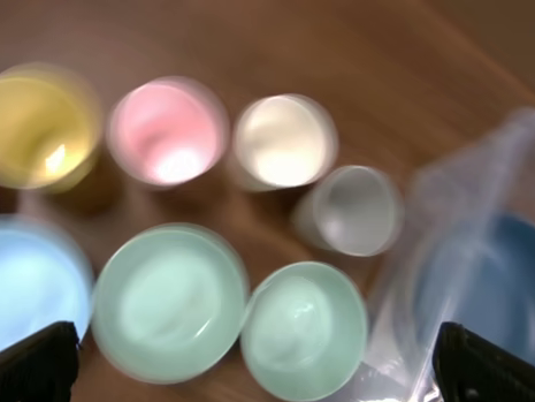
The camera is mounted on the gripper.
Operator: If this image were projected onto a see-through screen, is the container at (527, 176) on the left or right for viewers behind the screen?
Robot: Left.
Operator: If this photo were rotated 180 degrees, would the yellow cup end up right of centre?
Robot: Yes.
